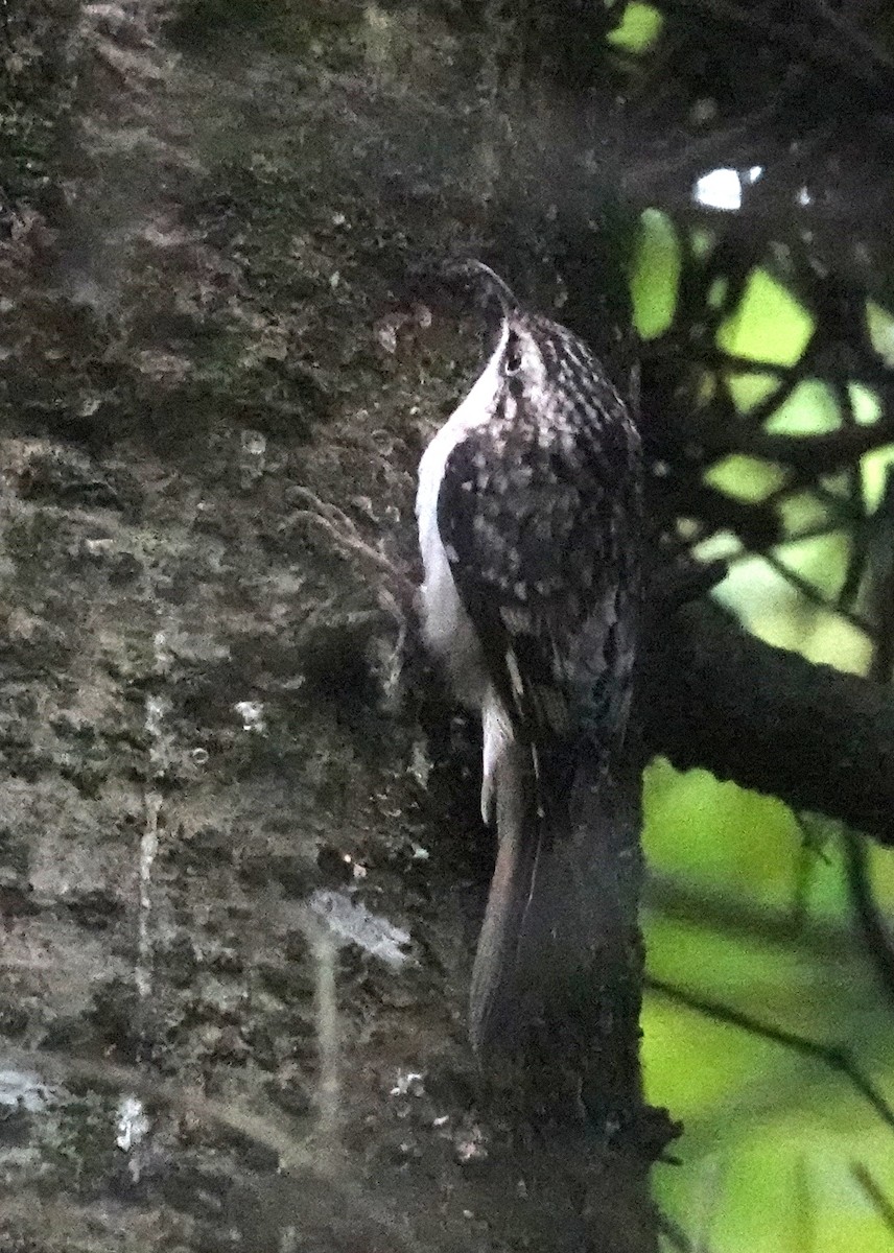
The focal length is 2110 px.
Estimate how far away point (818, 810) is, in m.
0.373
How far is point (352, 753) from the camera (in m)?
0.309
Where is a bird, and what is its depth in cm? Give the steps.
Pixel: (530, 612)
Edge pixels: (511, 1038), (542, 317)
Apparent size = √((542 - 511)² + (1038 - 317)²) = 722 px
Real size ≈ 11.5 cm
Distance = focal length × real size / apparent size = 2110 × 11.5 / 722 = 33.6 cm
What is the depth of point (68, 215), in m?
0.317
